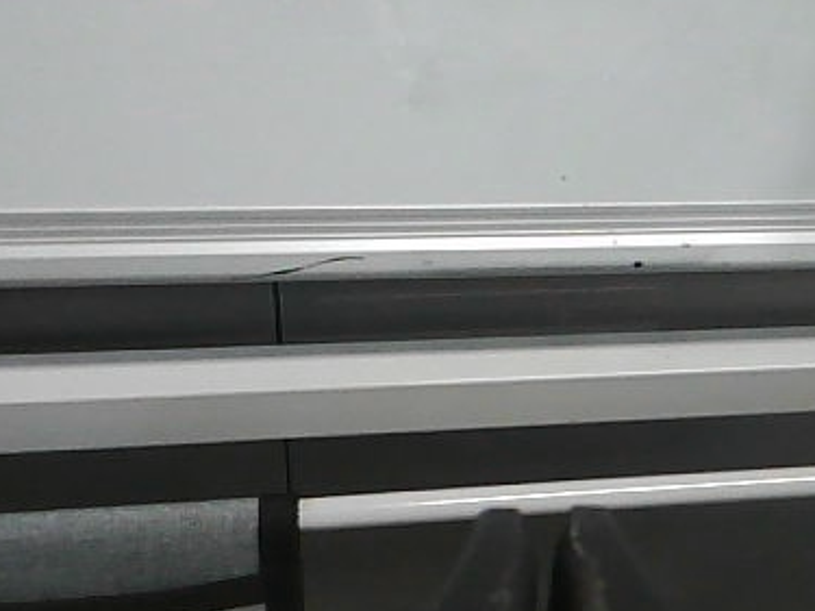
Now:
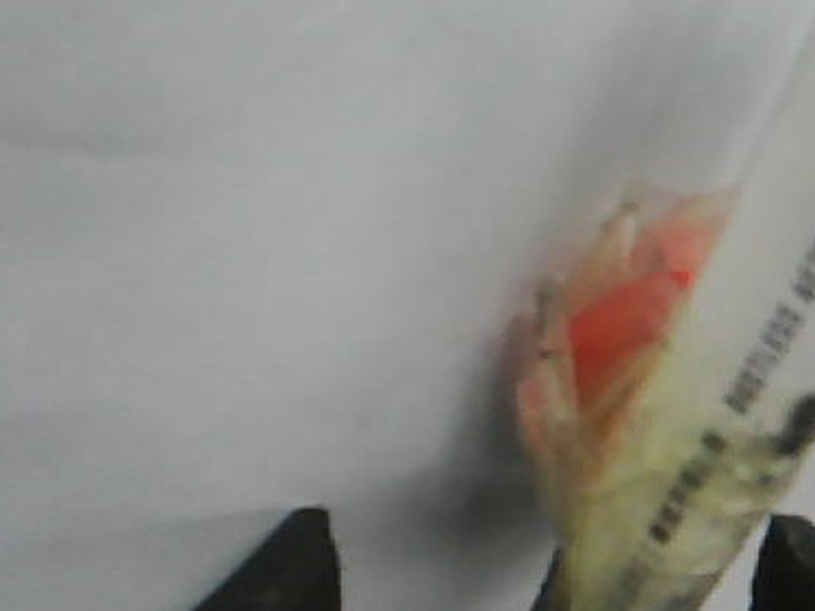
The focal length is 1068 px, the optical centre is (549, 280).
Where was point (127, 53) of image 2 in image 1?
out of view
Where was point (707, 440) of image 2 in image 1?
out of view
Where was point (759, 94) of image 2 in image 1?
out of view
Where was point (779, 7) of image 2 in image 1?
out of view
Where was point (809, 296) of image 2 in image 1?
out of view
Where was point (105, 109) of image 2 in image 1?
out of view
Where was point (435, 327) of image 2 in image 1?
out of view
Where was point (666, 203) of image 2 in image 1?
out of view
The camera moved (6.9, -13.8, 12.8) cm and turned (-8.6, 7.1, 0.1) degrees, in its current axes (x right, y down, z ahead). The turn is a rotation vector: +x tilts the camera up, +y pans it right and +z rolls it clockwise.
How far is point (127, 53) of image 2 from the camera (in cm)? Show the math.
In image 1: out of view, so can't triangulate
Depth ≈ 7.9 cm
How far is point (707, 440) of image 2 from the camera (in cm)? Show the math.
In image 1: out of view, so can't triangulate
Depth ≈ 9.2 cm
